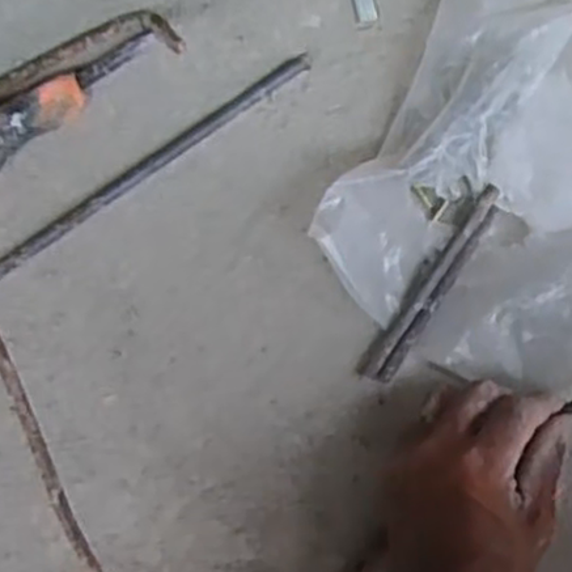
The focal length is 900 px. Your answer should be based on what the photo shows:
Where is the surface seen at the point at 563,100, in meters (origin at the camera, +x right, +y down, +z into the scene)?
(0.144, -0.096, 0.463)

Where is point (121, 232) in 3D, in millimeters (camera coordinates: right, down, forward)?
(-86, -28, 496)

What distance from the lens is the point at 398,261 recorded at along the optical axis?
47.9 cm

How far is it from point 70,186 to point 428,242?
0.19m

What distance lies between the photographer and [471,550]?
15.74 inches

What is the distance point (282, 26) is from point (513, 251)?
0.570 ft

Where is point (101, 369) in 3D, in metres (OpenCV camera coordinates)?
(-0.097, 0.045, 0.493)

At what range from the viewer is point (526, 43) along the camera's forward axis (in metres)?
0.45

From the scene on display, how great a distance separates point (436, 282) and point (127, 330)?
0.17 meters

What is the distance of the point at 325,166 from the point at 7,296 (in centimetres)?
18.1

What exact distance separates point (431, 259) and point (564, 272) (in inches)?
2.79

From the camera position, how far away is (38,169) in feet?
1.66

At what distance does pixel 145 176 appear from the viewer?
49.9 cm

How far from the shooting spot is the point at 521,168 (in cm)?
46.9

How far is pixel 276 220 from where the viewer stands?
0.49 m

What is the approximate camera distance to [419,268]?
0.48 meters

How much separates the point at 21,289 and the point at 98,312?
1.59 inches

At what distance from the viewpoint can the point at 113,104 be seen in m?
0.50
